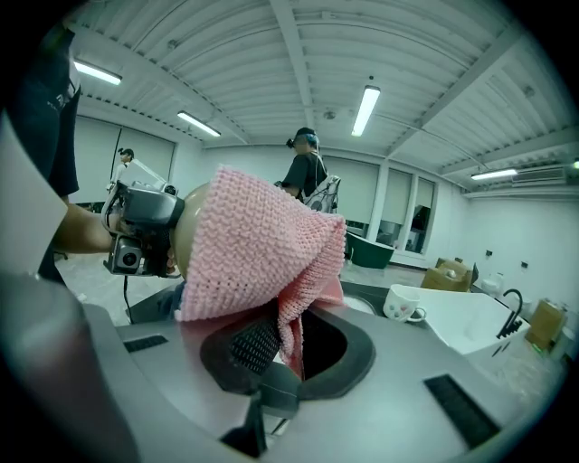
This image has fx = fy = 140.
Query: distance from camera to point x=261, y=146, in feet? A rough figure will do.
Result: 11 feet
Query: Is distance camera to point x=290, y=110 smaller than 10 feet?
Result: yes
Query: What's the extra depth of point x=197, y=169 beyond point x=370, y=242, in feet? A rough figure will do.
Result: 3 feet
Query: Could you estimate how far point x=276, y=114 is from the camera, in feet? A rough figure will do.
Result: 7 feet
